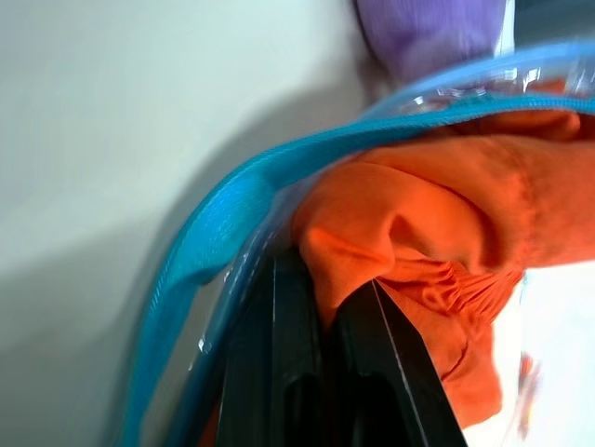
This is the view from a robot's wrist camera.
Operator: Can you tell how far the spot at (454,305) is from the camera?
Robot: About 12.5 cm.
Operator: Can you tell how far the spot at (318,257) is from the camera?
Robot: About 7.0 cm.
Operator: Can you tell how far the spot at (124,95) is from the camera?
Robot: About 7.0 cm.
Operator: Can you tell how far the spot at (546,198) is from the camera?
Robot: About 8.1 cm.
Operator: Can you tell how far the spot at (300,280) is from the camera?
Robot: About 7.1 cm.
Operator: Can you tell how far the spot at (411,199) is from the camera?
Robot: About 7.5 cm.
